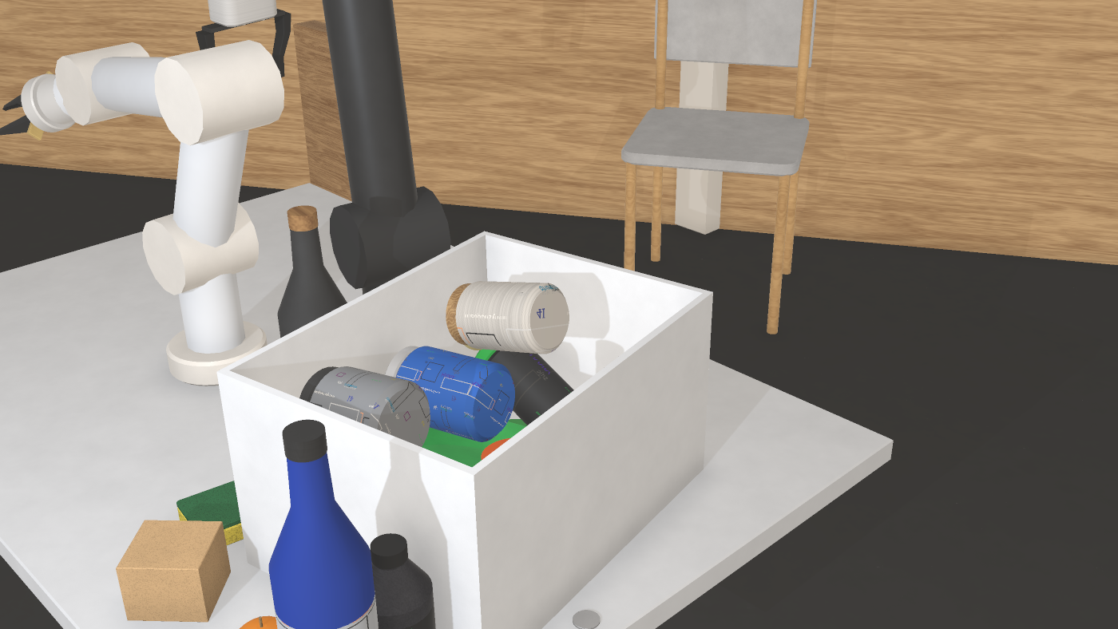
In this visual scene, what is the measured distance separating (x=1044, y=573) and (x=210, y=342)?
156.5 cm

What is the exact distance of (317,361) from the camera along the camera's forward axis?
117.3 centimetres

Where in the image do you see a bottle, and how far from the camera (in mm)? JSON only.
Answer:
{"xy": [319, 546], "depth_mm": 847}

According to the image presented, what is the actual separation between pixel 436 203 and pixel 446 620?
22.23 inches

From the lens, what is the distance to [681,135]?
9.933 ft

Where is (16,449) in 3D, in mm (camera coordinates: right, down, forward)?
(-632, 157, 1364)

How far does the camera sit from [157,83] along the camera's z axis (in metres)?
1.296

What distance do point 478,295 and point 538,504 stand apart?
0.888ft

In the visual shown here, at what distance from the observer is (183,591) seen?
1079 millimetres

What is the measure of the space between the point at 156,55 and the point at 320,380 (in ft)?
10.443

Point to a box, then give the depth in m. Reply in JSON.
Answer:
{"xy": [174, 571], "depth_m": 1.069}

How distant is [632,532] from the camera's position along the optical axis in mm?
1196

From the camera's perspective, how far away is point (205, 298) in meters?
1.461

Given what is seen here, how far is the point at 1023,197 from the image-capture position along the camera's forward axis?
11.061 ft

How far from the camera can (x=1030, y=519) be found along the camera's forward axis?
231.1cm

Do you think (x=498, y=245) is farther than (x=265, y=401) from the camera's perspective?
Yes

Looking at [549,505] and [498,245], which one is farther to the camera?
[498,245]

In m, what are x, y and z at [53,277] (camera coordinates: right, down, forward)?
(-0.773, -0.057, 1.793)

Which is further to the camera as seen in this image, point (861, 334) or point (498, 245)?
point (861, 334)
